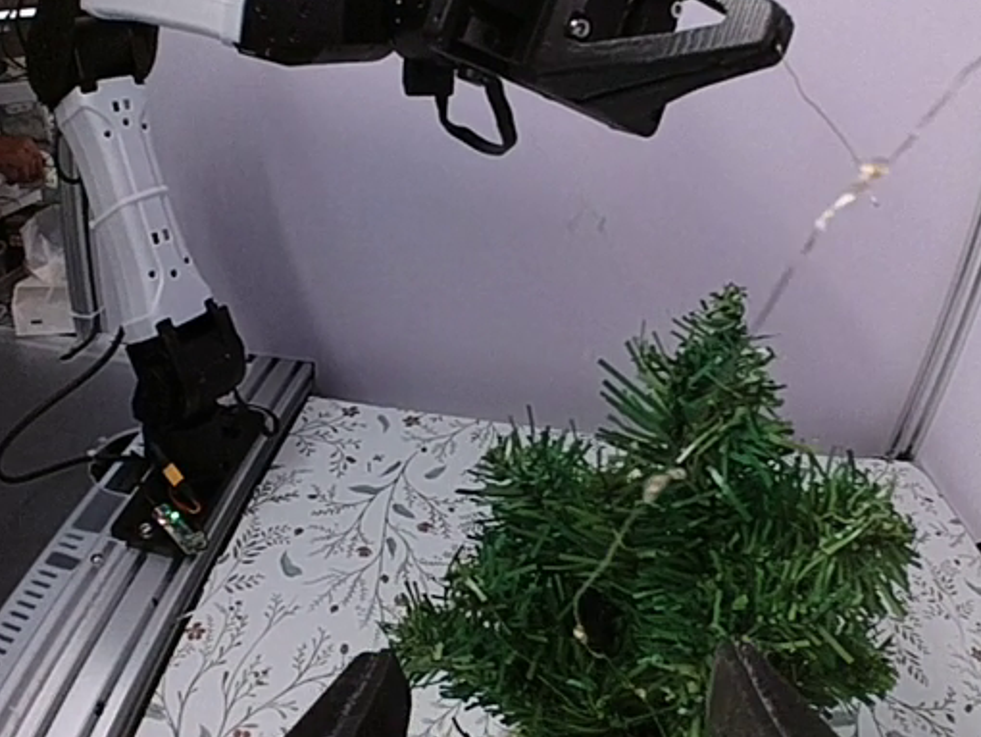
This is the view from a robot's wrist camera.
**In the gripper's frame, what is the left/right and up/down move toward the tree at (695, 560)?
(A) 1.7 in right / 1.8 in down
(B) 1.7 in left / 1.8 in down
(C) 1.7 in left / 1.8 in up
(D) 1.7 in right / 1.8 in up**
(A)

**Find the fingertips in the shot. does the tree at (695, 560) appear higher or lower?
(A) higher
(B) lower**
(A)

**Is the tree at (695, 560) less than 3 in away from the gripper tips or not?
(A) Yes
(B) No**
(B)

